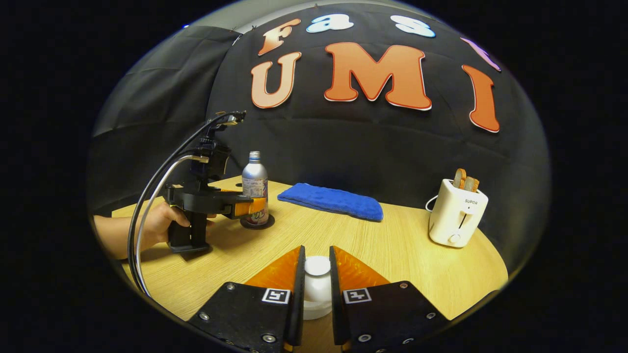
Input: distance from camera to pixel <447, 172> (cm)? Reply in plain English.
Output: Pixel <447, 172> has a depth from the camera of 41.0 cm.
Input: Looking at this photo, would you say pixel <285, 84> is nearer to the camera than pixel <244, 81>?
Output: yes
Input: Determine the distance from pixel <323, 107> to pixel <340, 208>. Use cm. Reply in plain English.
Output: Measured point to point, pixel <323, 107> and pixel <340, 208> are 43.1 cm apart.
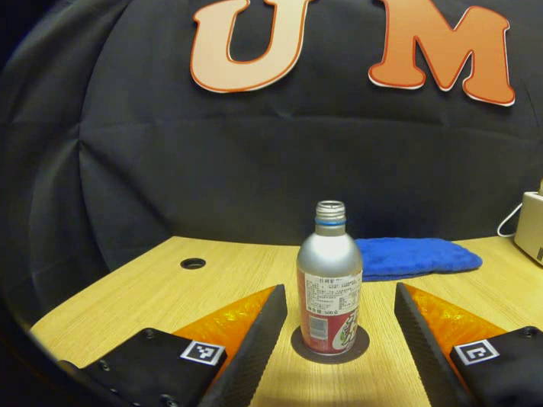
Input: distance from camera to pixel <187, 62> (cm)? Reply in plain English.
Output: Pixel <187, 62> has a depth from the camera of 45.8 cm.
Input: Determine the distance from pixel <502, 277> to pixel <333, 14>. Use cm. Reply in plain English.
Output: Measured point to point, pixel <502, 277> and pixel <333, 14> are 69.4 cm apart.
